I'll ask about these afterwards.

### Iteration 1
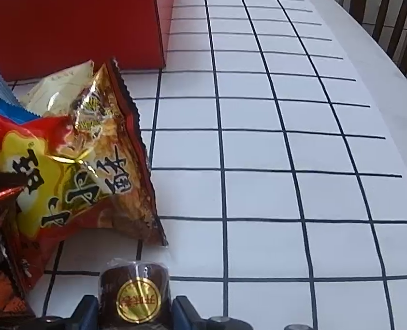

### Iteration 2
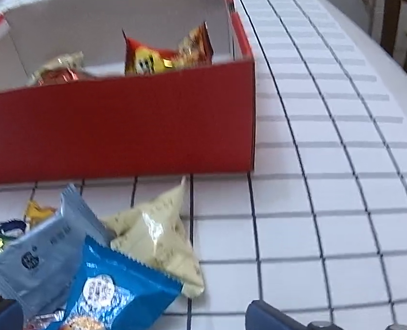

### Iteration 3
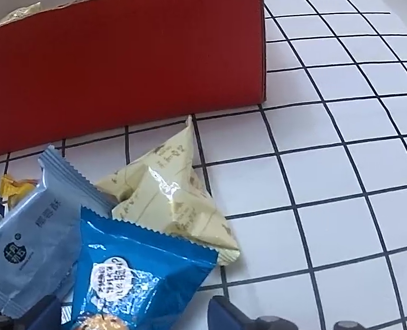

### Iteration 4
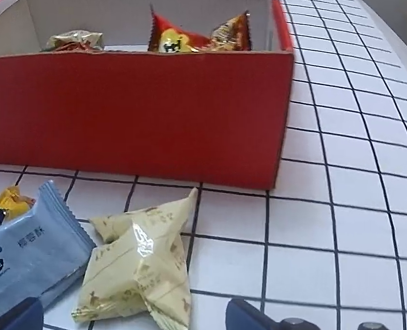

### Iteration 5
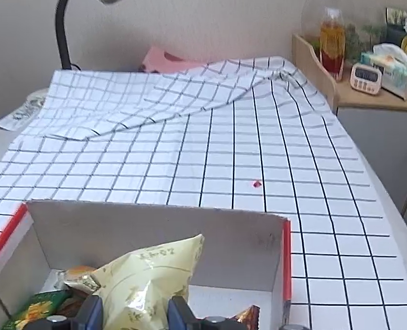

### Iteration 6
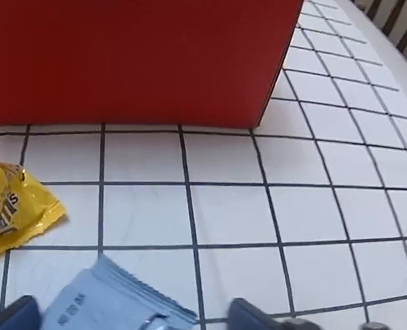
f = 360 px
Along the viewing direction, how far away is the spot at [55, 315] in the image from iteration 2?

Around 8.3 inches.

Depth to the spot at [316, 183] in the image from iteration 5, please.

Around 21.9 inches.

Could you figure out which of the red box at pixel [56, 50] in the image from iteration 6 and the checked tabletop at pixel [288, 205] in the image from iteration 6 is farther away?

The checked tabletop.

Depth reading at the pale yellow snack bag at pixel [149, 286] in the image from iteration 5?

Around 5.2 inches.

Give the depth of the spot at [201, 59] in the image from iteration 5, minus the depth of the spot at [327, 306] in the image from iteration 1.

34.5 inches.

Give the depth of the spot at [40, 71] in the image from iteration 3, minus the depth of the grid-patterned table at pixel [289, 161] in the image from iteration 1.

-2.0 inches.

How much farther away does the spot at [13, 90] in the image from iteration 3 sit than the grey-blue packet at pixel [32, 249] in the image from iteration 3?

Around 1.4 inches.

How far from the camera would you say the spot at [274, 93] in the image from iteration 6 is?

Around 10.5 inches.

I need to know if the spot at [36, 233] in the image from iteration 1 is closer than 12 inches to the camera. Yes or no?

Yes.

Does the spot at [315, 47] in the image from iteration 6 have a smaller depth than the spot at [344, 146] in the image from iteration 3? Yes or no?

No.

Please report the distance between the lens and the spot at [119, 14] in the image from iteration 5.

Around 38.0 inches.

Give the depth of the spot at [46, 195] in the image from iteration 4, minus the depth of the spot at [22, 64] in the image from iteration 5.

-32.3 inches.

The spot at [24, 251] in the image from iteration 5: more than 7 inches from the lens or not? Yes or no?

Yes.

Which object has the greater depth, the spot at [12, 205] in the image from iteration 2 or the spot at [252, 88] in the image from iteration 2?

The spot at [12, 205] in the image from iteration 2.

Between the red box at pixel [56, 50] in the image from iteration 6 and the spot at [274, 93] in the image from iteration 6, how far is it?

Around 6.4 inches.

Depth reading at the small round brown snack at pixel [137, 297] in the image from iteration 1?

Around 5.1 inches.

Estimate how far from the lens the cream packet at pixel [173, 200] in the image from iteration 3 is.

Around 6.7 inches.

